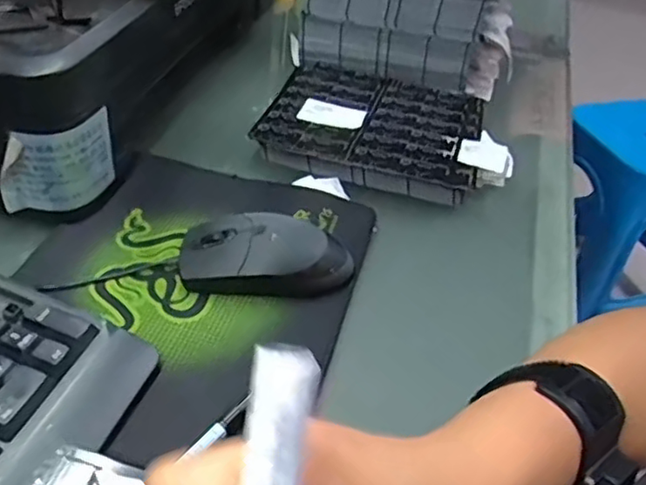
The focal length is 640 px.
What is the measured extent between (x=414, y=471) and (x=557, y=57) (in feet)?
2.320

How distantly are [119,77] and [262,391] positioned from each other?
0.382 m

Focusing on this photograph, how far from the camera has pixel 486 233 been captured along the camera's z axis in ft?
1.656

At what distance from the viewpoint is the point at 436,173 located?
51.2cm

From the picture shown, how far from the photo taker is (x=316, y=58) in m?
0.648

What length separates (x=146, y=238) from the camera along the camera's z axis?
0.455 metres

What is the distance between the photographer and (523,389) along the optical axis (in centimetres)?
28.2

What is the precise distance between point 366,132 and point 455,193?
96mm

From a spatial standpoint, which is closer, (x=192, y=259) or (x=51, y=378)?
(x=51, y=378)

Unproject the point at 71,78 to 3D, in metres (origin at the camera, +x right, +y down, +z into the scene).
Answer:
(-0.162, -0.105, 0.414)

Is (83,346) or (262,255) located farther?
(262,255)

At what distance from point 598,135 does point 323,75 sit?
1.079m

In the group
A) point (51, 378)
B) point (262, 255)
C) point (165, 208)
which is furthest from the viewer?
point (165, 208)

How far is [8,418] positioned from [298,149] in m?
0.296

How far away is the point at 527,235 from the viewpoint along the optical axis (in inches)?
19.93

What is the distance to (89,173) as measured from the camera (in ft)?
1.460

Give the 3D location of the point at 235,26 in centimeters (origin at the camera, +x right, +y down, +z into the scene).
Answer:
(-9.3, -23.0, 68.6)

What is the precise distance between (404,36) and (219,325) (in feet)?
1.208

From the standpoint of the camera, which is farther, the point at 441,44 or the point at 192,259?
the point at 441,44

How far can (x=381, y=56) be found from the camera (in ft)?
2.100

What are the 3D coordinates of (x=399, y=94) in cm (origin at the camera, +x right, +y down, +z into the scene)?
(7.4, -14.2, 61.7)

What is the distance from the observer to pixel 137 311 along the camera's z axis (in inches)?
15.86

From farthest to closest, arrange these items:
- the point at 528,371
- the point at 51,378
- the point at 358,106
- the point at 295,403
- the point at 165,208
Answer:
the point at 358,106
the point at 165,208
the point at 51,378
the point at 528,371
the point at 295,403
